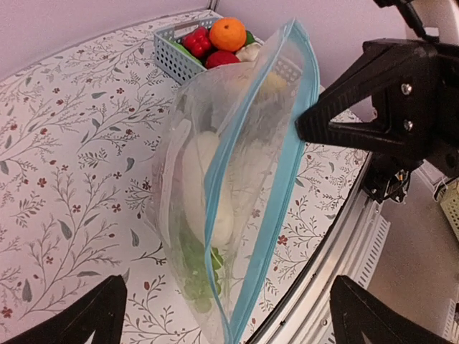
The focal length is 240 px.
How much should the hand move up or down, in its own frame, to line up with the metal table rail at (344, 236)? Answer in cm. down: 20.6 cm
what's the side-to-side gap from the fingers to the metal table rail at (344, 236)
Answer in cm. right: 21.9 cm
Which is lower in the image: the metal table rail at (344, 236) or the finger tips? the finger tips
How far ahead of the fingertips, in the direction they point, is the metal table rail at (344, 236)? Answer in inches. 10.1 in
